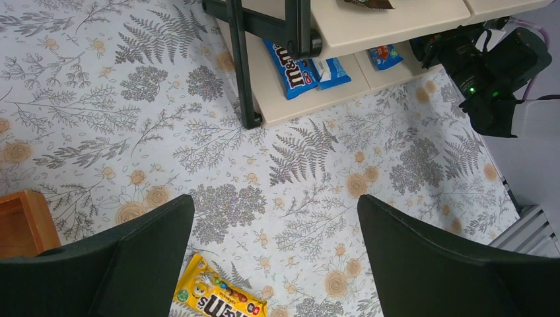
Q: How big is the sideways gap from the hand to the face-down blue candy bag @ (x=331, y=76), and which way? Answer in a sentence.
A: My estimate is 8.9 centimetres to the right.
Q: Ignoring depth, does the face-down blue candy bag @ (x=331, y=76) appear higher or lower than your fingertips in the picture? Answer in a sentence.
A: The face-down blue candy bag @ (x=331, y=76) is higher in the picture.
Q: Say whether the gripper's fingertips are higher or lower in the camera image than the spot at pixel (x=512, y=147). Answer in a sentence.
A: In the camera image, the gripper's fingertips appear lower than the spot at pixel (x=512, y=147).
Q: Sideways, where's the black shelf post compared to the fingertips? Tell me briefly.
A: Estimate: 1.1 centimetres to the right.
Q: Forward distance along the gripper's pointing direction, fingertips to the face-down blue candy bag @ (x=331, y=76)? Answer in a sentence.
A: I'd say 34.9 centimetres.
